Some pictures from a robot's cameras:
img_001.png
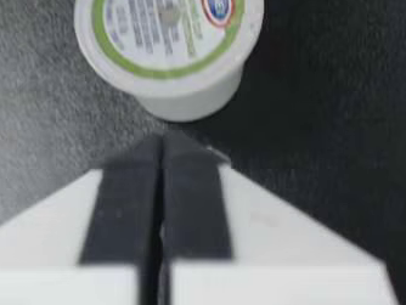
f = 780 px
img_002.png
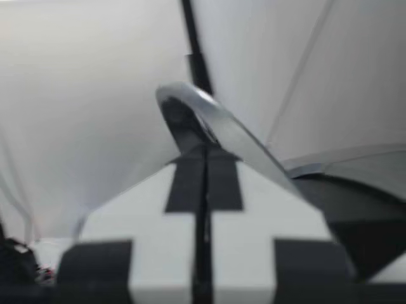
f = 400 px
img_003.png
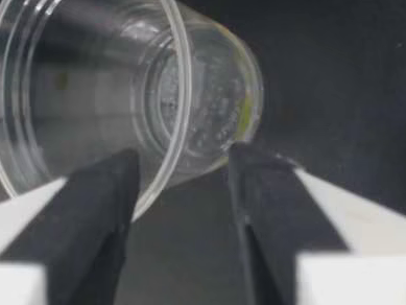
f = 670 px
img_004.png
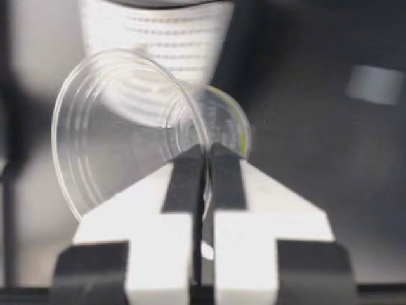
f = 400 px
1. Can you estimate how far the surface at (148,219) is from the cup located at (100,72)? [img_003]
66 mm.
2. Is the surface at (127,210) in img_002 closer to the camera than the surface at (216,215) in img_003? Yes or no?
Yes.
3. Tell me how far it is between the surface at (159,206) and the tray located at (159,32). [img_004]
252 mm.
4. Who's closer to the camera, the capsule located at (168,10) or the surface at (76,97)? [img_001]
The capsule located at (168,10).
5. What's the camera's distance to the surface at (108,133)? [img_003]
264 mm.
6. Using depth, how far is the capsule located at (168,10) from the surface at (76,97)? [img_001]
51 mm.
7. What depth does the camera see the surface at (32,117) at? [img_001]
245 mm.
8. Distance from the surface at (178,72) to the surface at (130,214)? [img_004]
233 mm.
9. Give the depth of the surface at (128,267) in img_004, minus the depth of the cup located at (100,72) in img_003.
-196 mm.
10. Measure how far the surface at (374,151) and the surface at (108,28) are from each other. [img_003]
104 mm.
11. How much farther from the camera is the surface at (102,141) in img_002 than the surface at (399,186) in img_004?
606 mm.
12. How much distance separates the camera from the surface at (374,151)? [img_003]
223 mm.
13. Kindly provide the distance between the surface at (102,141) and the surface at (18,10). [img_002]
284 mm.
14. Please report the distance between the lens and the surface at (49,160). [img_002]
850 mm.
